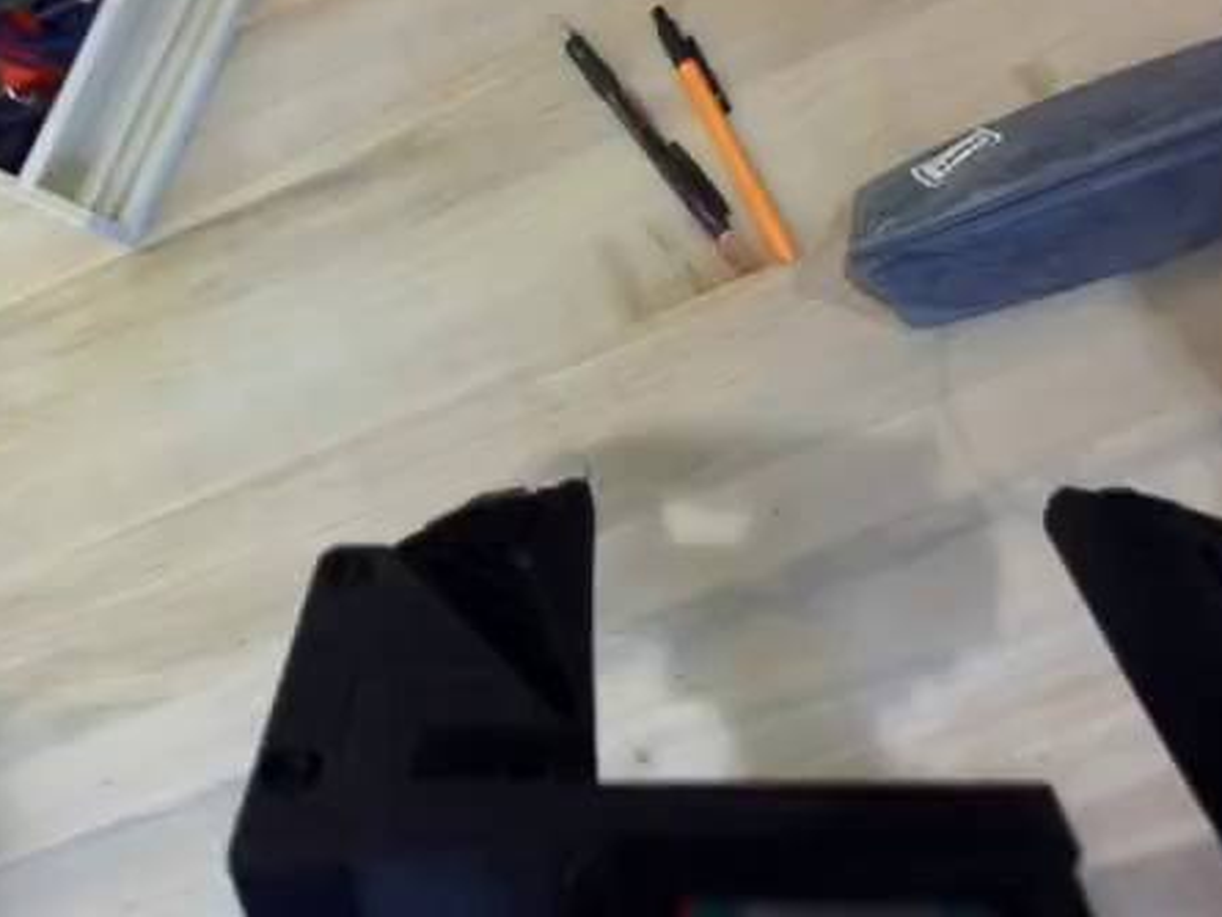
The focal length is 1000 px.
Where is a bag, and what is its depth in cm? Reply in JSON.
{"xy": [1140, 161], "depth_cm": 39.1}
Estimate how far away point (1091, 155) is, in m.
0.392
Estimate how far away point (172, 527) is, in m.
0.517
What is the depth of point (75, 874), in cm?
50.9
